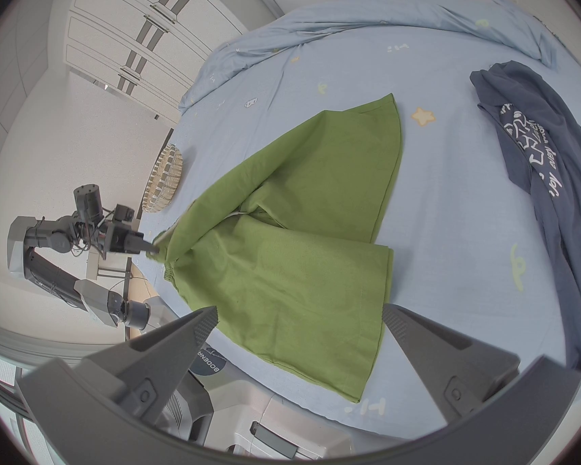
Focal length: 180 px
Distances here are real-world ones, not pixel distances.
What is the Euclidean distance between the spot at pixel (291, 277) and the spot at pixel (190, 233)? 21.4cm
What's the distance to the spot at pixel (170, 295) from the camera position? 44.0cm
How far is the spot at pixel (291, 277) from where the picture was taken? 19.8cm
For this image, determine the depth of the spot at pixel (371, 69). 24.5cm
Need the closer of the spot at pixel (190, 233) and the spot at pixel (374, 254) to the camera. the spot at pixel (374, 254)
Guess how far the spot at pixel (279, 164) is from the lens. 26.3cm
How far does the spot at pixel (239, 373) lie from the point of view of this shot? 26.1cm
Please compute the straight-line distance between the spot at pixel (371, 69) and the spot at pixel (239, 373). 62.8cm
